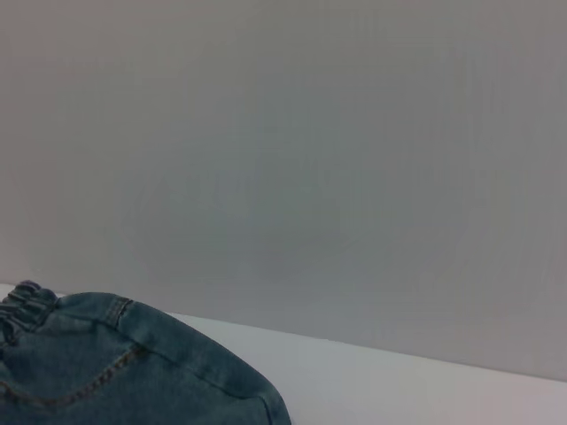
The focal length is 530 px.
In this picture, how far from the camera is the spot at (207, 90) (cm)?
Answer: 40.3 cm.
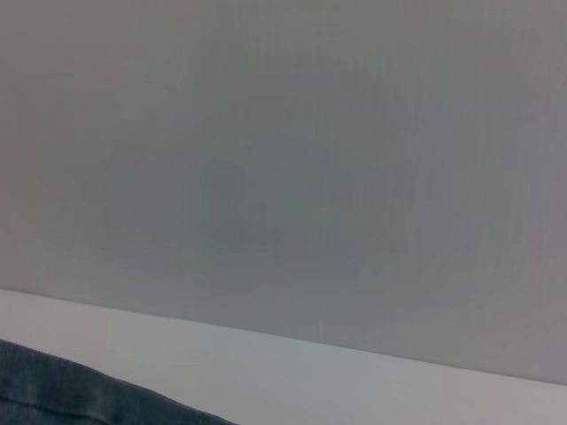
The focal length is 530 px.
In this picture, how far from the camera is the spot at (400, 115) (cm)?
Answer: 35.4 cm.
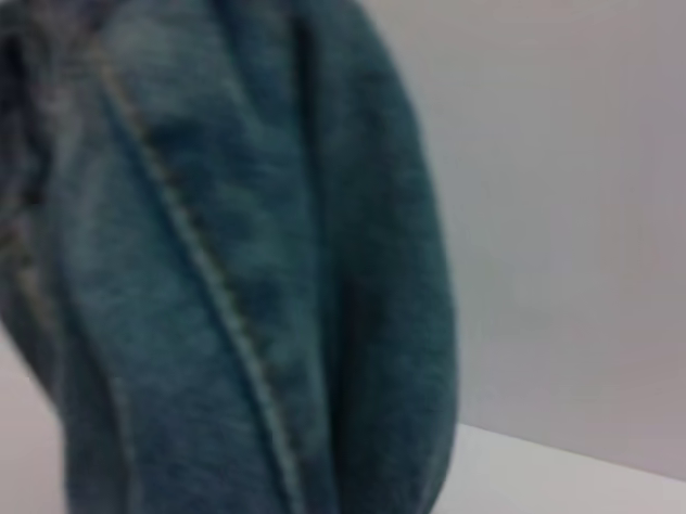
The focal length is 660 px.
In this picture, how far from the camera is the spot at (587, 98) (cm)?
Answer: 32.3 cm.
